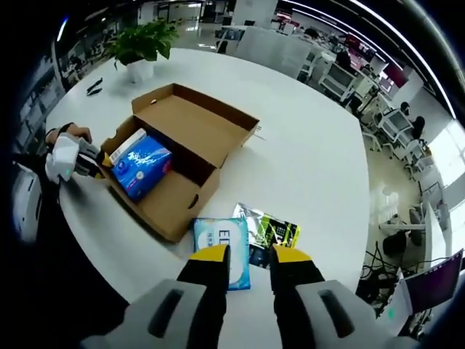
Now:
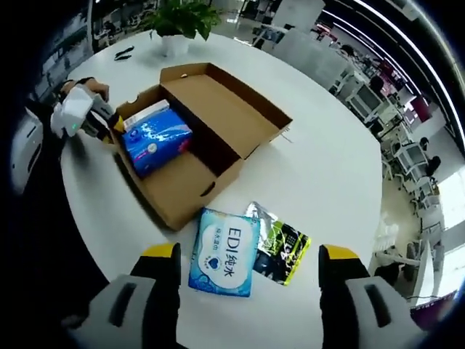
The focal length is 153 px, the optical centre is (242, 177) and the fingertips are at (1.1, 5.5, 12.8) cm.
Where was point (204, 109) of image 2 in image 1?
[177, 130]
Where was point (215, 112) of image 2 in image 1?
[187, 131]
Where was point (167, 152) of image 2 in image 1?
[154, 175]
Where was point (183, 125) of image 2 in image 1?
[162, 148]
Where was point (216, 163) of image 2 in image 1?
[198, 176]
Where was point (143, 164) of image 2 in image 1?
[135, 191]
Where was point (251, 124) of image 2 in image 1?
[221, 134]
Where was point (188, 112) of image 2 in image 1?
[163, 136]
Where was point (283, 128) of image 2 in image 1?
[253, 129]
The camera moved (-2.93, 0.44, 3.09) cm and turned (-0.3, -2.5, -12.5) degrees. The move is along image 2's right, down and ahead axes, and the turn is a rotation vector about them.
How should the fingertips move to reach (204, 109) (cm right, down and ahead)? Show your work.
Match in image 1: (177, 130)
Lens distortion: small
Without the rotation = (177, 130) rotated by (0.3, 2.5, 12.5) degrees = (196, 118)
Parallax in y = 118 - 109 = 9 px, too small to triangulate
Depth: about 28.3 cm
Right of the camera: about -7.8 cm
Down from the camera: about -13.8 cm
From the fingertips = (right, down, depth) - fingertips = (-7.8, -13.8, 28.3) - (1.1, 5.5, 12.8) = (-8.9, -19.3, 15.5) cm
Between the fingers? no
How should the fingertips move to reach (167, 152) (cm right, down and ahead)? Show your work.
Match in image 1: (154, 175)
Lens distortion: too large to triangulate
Depth: about 28.2 cm
Right of the camera: about -15.3 cm
Down from the camera: about -5.1 cm
From the fingertips = (right, down, depth) - fingertips = (-15.3, -5.1, 28.2) - (1.1, 5.5, 12.8) = (-16.4, -10.6, 15.4) cm
Between the fingers? no
